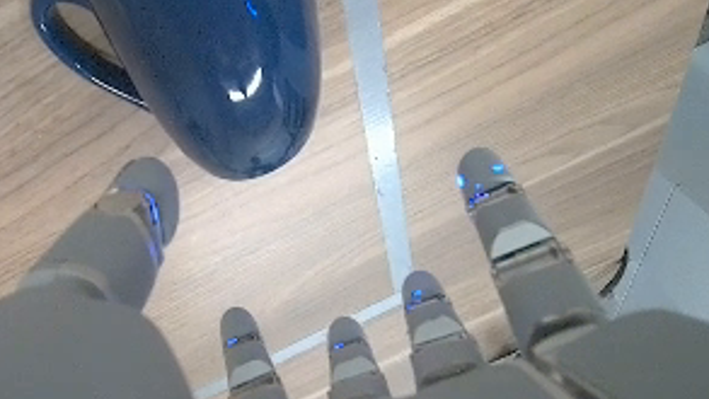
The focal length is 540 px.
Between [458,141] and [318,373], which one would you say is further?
[318,373]

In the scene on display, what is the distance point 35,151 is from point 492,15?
0.886 ft

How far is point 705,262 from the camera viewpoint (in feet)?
5.84

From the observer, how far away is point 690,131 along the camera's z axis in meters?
1.87

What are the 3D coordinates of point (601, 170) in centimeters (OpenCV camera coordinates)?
(19.0, -1.7, 51.2)

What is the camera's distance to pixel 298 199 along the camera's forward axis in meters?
0.38

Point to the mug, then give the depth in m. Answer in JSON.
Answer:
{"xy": [209, 1], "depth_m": 0.180}

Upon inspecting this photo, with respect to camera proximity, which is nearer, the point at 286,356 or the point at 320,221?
the point at 320,221

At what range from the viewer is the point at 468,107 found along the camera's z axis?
1.296 ft

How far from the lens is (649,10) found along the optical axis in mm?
412

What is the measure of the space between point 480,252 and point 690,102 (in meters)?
1.64

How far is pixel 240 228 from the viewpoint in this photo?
0.37 meters

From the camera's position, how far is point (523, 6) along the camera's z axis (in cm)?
36.2

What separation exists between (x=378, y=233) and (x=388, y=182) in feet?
0.16

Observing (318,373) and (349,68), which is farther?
(318,373)

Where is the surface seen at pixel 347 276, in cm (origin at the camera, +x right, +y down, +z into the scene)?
(-0.9, 6.0, 45.8)

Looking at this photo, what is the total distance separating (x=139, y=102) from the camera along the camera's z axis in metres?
0.26

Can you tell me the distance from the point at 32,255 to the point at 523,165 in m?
0.36
